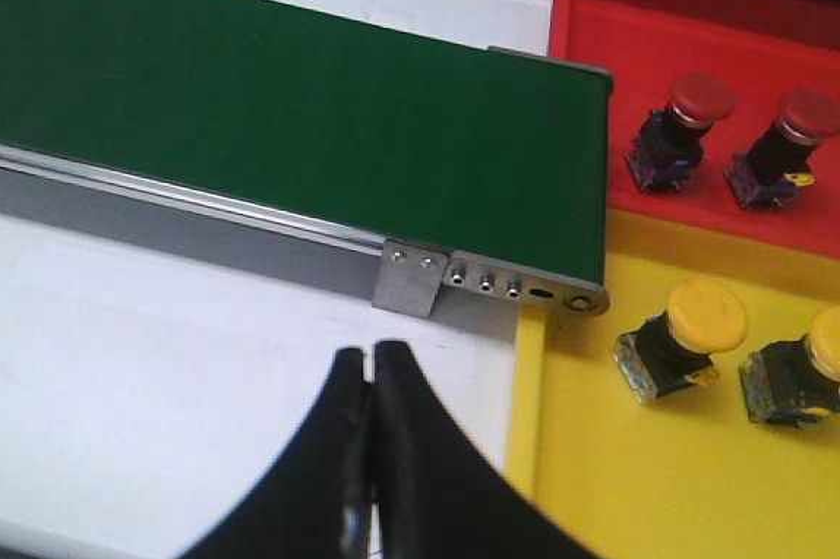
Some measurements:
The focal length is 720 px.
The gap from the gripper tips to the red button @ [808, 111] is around 0.409 m.
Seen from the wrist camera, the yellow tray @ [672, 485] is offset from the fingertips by 0.151 m right.
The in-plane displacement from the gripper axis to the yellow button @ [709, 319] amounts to 0.157 m right and 0.101 m down.
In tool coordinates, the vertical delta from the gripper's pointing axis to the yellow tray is 0.192 m down.
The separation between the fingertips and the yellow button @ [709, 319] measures 0.278 m.
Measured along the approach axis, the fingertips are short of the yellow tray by 0.199 m.
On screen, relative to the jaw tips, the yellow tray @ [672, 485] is lower.
